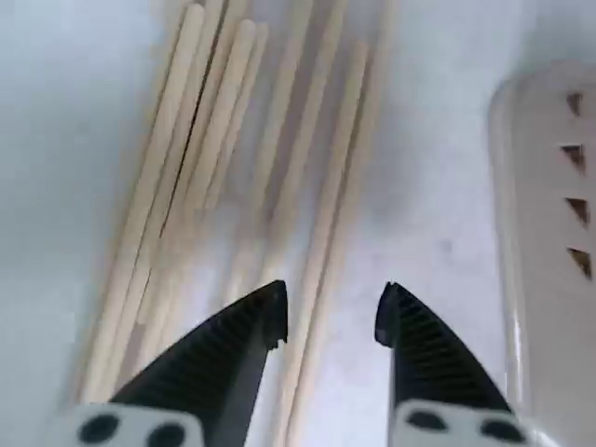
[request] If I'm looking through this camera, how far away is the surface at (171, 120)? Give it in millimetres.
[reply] I'd say 126mm.
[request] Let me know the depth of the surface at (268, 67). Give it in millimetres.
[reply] Maybe 129mm.
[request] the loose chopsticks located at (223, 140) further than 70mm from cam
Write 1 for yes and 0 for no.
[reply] 1
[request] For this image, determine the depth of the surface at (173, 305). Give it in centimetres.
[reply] About 14.0cm from the camera.
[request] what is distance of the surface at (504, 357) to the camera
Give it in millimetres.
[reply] 163mm, roughly.
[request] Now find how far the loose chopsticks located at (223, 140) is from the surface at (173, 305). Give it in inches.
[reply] roughly 2.3in
